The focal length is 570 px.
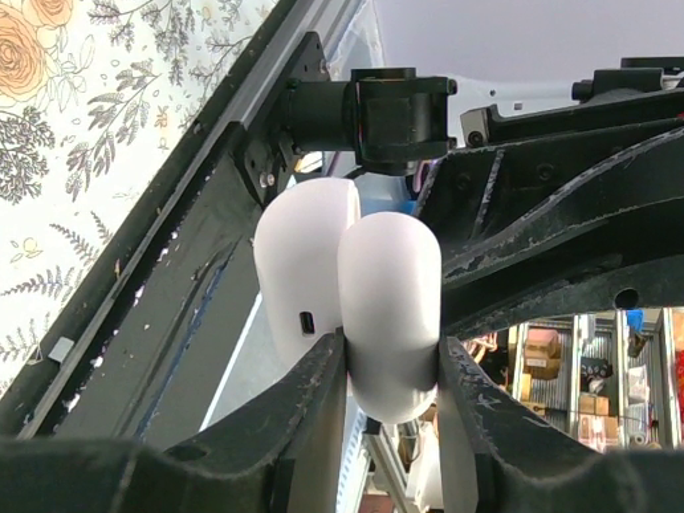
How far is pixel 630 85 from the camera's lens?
11.13 inches

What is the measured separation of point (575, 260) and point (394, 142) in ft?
1.025

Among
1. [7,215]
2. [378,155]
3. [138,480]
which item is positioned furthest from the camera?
[378,155]

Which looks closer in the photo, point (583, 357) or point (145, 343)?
point (145, 343)

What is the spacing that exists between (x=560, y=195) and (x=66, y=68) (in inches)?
10.52

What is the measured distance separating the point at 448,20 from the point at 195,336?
56.1cm

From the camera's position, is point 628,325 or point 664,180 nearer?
point 664,180

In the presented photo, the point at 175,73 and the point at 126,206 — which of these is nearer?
the point at 126,206

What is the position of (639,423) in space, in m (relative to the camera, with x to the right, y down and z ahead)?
(2.019, 1.133, 3.639)

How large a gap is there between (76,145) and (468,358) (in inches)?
10.79

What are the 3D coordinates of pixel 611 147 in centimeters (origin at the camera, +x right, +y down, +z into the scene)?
(8.9, -3.6, 18.0)

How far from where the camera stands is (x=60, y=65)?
0.309 m

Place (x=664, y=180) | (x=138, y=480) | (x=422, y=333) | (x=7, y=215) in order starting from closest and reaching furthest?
(x=138, y=480)
(x=422, y=333)
(x=664, y=180)
(x=7, y=215)

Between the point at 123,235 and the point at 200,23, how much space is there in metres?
0.166

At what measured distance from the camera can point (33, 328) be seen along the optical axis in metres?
0.300

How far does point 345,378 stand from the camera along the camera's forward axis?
13.3 cm

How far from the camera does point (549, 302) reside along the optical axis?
0.170 meters

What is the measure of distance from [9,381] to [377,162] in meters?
0.310

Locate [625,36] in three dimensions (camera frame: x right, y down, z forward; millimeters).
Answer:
(364, -283, 705)

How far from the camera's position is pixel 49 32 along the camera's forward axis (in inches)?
11.94

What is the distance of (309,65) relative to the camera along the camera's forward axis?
566 millimetres

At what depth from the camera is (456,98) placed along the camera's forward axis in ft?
1.562

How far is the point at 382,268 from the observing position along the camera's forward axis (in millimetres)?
122
